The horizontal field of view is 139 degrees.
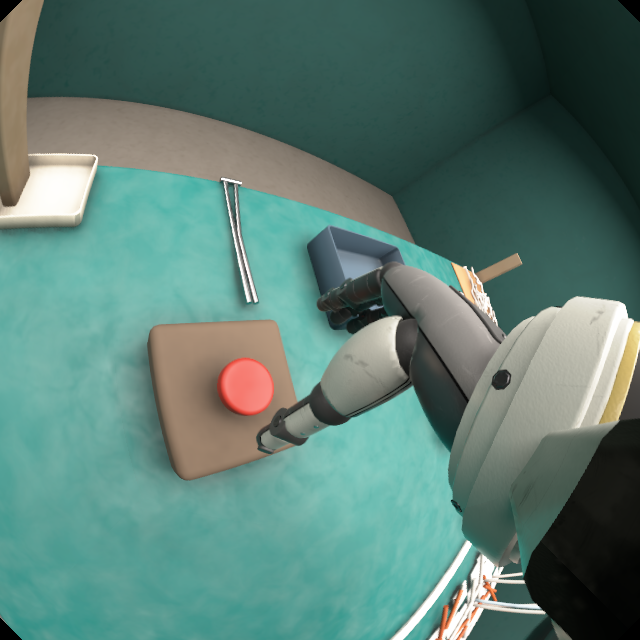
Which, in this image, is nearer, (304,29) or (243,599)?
(243,599)

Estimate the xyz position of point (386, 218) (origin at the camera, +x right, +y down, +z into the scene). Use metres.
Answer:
(0.721, -1.101, 2.654)

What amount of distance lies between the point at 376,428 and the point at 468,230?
2793 mm

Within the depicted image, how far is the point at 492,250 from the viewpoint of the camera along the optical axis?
7.421 ft

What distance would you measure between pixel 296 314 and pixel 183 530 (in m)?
0.308

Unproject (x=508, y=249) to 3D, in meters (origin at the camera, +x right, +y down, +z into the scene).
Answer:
(1.910, -0.714, 2.130)

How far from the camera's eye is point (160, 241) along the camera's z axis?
271 millimetres

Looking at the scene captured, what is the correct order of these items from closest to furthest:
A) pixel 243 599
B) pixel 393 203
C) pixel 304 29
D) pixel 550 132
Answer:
pixel 243 599 → pixel 304 29 → pixel 550 132 → pixel 393 203

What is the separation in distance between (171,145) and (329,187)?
4.466 ft

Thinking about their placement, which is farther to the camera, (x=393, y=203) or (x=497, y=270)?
(x=393, y=203)

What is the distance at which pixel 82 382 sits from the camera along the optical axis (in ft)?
0.558

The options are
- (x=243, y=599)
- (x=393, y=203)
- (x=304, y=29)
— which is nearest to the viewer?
(x=243, y=599)

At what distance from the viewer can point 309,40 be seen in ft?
3.396

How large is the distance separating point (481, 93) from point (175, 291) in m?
3.029

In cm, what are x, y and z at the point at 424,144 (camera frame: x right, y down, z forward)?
(112.4, -188.8, 224.3)

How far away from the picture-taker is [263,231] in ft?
1.271

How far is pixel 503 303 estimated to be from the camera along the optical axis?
221.8 centimetres

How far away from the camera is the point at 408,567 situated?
0.318 metres

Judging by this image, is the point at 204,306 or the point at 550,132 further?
the point at 550,132

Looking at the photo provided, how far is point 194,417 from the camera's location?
192 mm

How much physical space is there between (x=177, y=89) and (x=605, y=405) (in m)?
2.184

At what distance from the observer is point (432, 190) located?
2693mm

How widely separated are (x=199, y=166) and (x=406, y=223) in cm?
251.1
